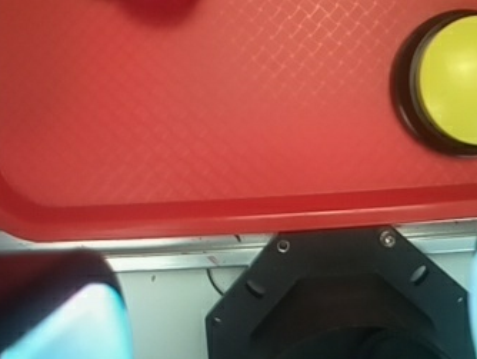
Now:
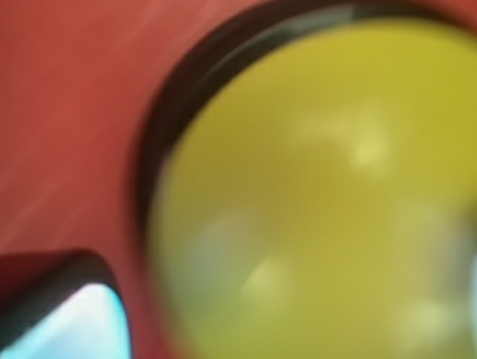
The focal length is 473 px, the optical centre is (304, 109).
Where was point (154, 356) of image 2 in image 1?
[395, 141]
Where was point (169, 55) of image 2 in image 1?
[401, 34]
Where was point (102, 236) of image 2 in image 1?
[379, 95]
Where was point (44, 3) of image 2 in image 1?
[362, 17]
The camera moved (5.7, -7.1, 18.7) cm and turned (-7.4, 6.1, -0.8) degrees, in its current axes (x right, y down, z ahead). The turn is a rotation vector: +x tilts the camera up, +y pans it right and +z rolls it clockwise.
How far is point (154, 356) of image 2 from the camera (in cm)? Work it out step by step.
Match in image 1: (395, 141)
Lens distortion: too large to triangulate
Depth ~ 9.9 cm
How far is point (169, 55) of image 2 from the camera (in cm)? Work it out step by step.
Match in image 1: (401, 34)
Lens distortion: small
Corrected for the turn = (401, 34) rotated by (7.4, -6.1, 0.8) degrees = (353, -28)
Shift in x = 353 - 169 = 184 px
Pixels from centre = 353 - 304 = 49 px
Depth = (focal length * move right - pixels from centre * move ahead) / shift = (473 * 5.7 - 49 * 18.7) / 184 = (2696.1 - 916.3) / 184 = 1779.8 / 184 = 9.7 cm
